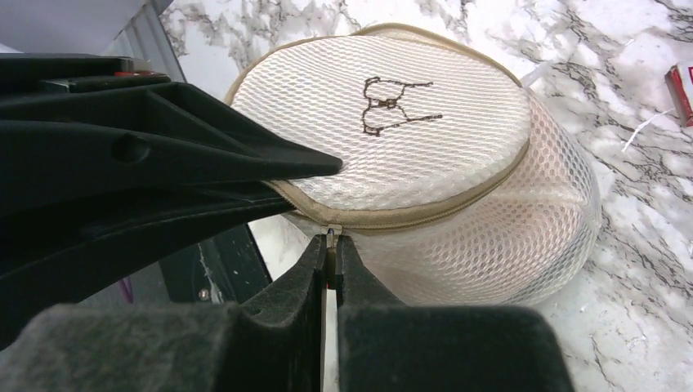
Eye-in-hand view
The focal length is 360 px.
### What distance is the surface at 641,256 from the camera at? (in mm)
220mm from the camera.

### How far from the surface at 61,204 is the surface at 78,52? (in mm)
That's roughly 642mm.

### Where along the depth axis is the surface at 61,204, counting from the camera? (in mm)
About 95mm from the camera.

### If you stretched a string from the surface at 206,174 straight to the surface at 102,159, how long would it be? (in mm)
29mm

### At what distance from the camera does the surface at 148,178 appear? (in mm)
I'd estimate 104mm.

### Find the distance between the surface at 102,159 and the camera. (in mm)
About 92mm.

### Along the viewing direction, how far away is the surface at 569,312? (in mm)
That's 231mm.

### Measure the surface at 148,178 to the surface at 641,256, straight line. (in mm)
roughly 273mm

